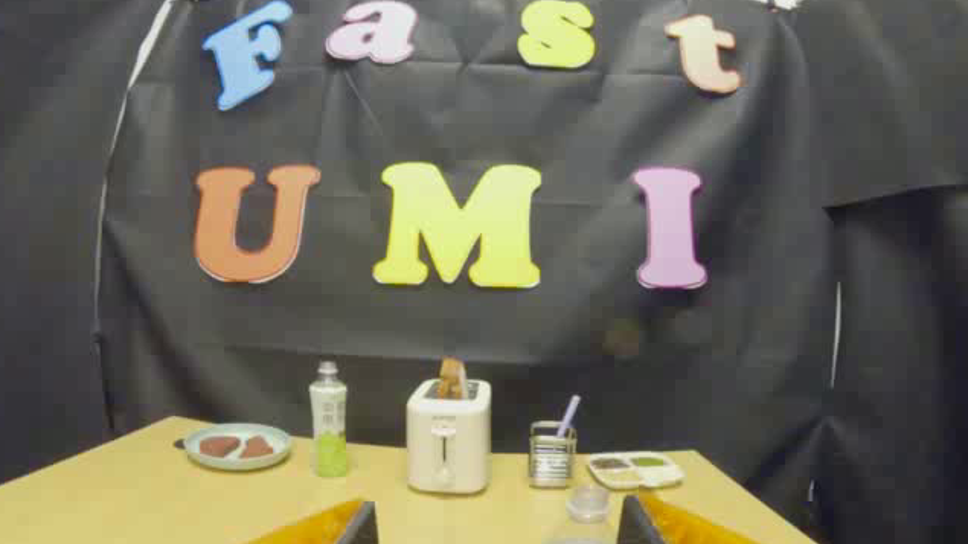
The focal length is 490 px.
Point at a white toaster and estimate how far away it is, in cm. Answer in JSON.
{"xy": [448, 436], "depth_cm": 66.7}
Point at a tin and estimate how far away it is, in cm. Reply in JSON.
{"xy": [552, 454], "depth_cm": 72.2}
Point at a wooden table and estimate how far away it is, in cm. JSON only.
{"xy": [127, 523], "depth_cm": 39.1}
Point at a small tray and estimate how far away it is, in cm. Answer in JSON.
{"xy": [634, 470], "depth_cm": 75.3}
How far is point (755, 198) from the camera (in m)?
1.03
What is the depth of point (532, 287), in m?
1.00
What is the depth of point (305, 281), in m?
0.97
